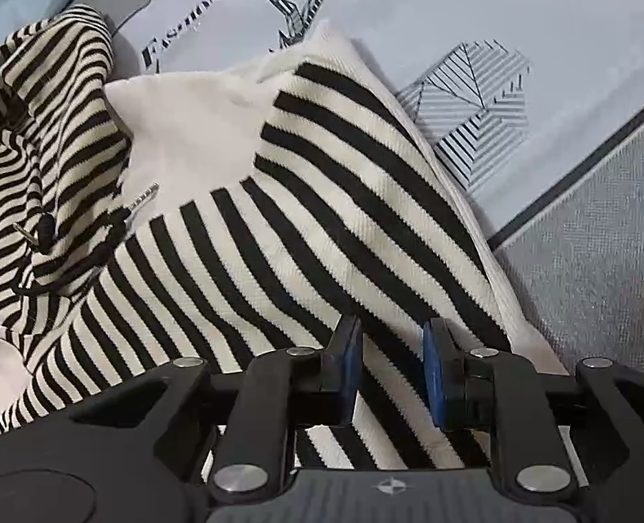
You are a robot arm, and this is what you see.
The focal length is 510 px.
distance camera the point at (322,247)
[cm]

Its depth is about 20.4cm.

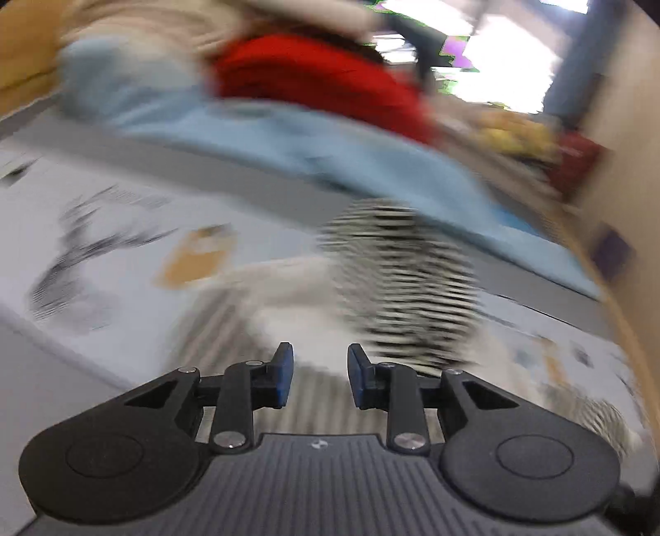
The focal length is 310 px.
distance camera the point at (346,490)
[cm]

Its depth is about 4.5cm.

